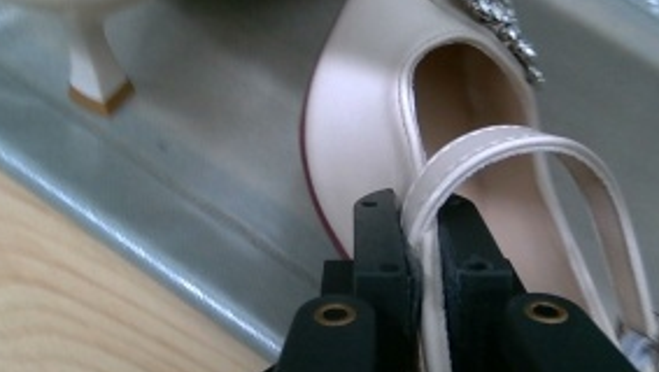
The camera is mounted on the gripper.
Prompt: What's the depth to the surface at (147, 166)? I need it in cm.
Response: 17.3 centimetres

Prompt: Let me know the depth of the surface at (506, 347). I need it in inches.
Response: 2.6 inches

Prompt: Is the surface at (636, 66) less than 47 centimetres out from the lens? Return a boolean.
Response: true

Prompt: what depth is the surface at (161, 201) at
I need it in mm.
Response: 167 millimetres

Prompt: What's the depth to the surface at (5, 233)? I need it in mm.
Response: 157 millimetres

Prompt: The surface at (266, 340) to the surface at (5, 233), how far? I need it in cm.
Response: 8.4 centimetres

